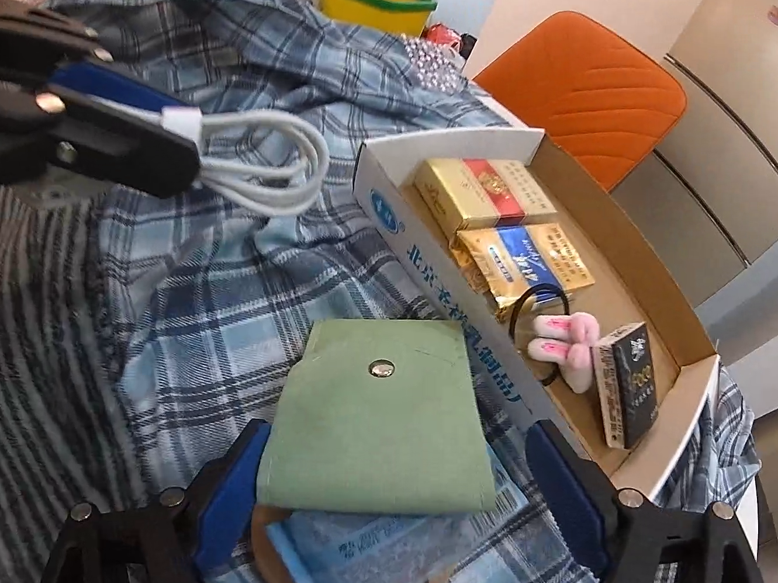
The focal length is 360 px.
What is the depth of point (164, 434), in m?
0.115
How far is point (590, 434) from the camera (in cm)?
17.8
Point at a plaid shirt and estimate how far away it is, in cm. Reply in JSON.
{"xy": [195, 298], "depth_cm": 14.8}
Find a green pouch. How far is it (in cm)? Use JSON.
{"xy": [358, 441], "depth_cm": 10.5}
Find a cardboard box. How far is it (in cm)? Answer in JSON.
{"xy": [633, 288], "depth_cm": 24.5}
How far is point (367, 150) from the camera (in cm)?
17.8
